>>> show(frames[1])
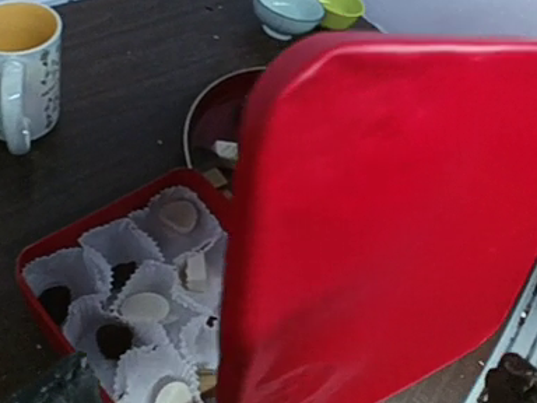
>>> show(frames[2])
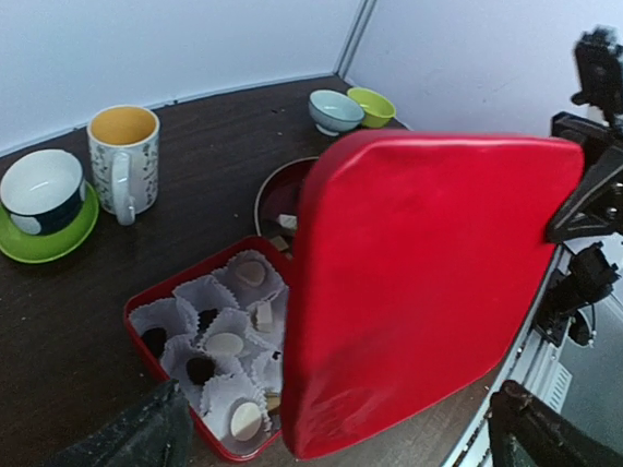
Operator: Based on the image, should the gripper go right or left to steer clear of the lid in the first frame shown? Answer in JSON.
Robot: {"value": "left"}
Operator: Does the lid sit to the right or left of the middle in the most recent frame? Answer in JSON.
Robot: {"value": "right"}
